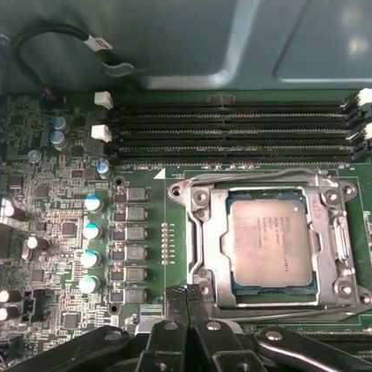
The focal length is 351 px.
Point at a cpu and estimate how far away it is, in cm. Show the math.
Pixel: (271, 244)
Opposite edges: (264, 199), (268, 287)
Size in pixels = √((268 - 264)² + (287 - 199)²) = 88 px
True size ≈ 4.3 cm
Depth = focal length × true size / size in pixels = 351 × 4.3 / 88 = 17.2 cm
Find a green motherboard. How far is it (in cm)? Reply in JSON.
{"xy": [61, 241], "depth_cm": 18.6}
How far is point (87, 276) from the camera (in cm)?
17.5
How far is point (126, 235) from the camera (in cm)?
18.0
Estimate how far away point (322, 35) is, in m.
0.167
